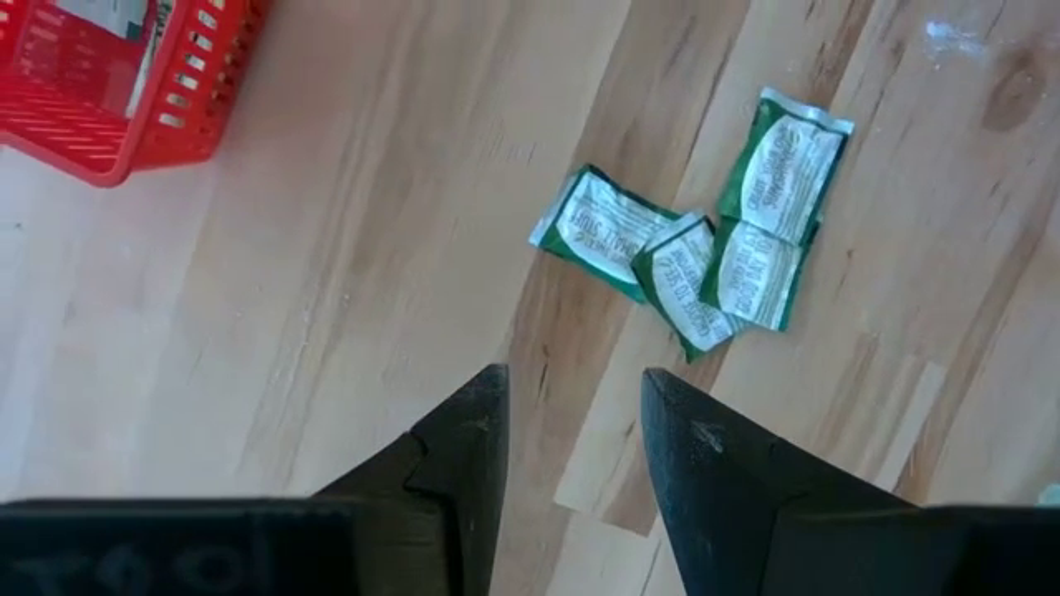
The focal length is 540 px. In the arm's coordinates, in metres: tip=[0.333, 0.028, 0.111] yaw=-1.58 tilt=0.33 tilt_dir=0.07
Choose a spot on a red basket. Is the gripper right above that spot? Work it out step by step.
Red basket: pixel (68, 63)
Going straight down, the gripper lands at: (568, 344)
Offset right in the picture ≈ -0.198 m
Offset up in the picture ≈ 0.114 m
Picture right, in the arm's axes = (cos(yaw), sin(yaw)) = (cos(-1.58), sin(-1.58)) = (-0.009, -1.000)
Picture up, in the arm's axes = (-sin(yaw), cos(yaw)) = (1.000, -0.009)
Move = offset right × picture right + offset up × picture up = -0.198 × (-0.009, -1.000) + 0.114 × (1.000, -0.009) = (0.116, 0.197) m
Goal = tip + move = (0.333, 0.028) + (0.116, 0.197) = (0.449, 0.225) m
Length of the move = √(0.116² + 0.197²) = 0.229 m
Lined up (within 0.02 m)? 0.229 ≥ 0.02, so no
